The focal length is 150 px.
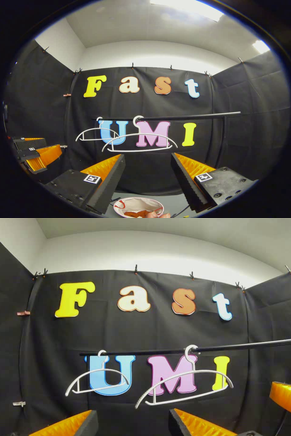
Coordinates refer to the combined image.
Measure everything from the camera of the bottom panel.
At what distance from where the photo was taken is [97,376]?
88.3 centimetres

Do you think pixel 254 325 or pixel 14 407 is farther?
pixel 254 325

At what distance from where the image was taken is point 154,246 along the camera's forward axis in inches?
73.53

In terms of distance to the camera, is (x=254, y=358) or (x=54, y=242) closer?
(x=254, y=358)

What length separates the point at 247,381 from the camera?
1.033 meters

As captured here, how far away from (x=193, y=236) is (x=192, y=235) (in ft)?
0.087

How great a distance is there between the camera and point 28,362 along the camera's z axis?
78.4cm

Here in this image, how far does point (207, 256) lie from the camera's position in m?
1.887

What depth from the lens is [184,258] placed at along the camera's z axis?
1.826 metres

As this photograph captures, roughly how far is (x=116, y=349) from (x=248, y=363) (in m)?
1.133

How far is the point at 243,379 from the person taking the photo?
103.5 cm

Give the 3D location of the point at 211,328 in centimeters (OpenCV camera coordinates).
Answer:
(52.8, 0.5, 113.7)

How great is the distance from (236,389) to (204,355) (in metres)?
0.483

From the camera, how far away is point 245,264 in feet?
6.532

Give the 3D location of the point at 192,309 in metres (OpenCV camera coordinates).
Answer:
(0.379, -0.162, 1.169)

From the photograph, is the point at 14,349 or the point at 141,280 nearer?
the point at 14,349

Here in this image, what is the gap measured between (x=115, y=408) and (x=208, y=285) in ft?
4.578
